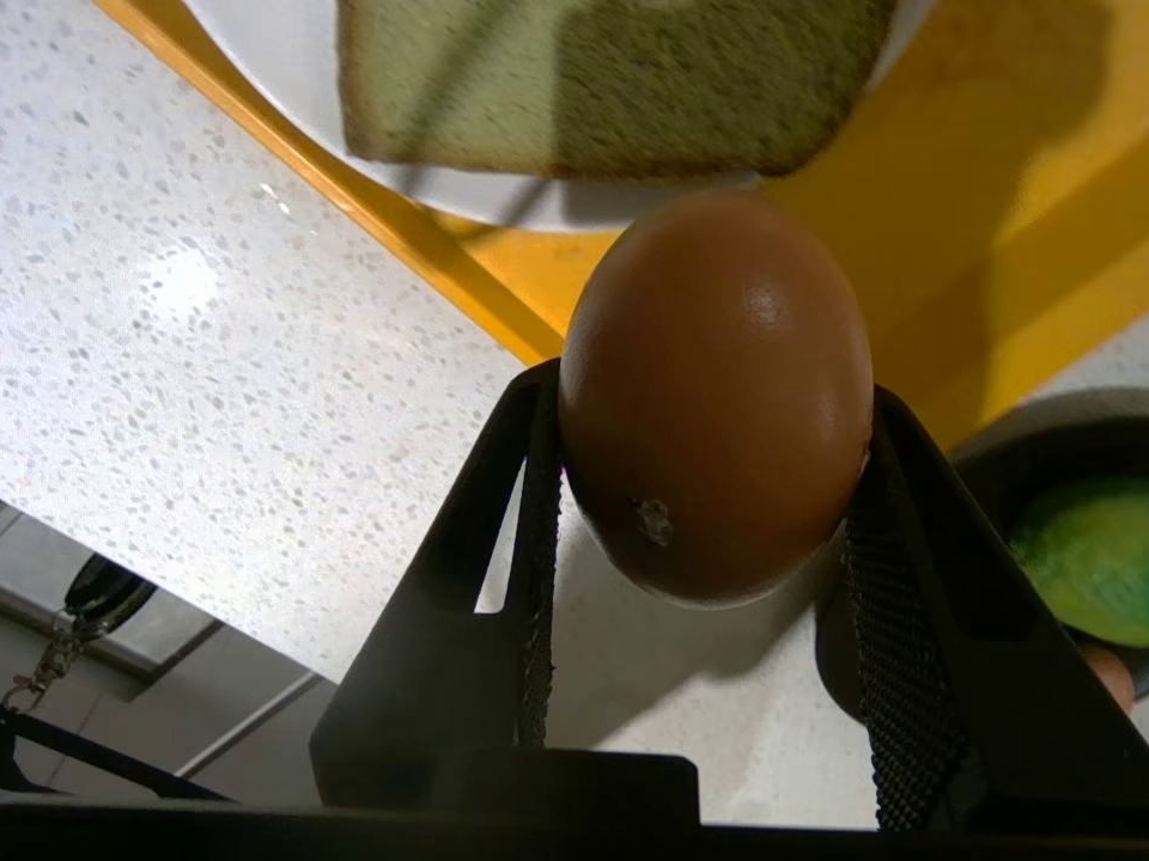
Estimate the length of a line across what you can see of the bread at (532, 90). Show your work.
Actual span ≈ 13.0 cm
Edge pixels: (340, 90), (861, 90)
Span in pixels = 861 − 340 = 521 px
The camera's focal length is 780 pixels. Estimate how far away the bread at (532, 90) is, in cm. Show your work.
Depth = focal length × actual span ÷ span in pixels = 780 × 13.0 ÷ 521 = 19.5 cm
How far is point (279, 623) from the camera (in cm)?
33.5
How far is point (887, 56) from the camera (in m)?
0.194
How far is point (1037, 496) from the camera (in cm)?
30.2
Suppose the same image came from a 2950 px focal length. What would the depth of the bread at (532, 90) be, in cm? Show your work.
Depth = focal length × actual span ÷ span in pixels = 2950 × 13.0 ÷ 521 = 73.6 cm
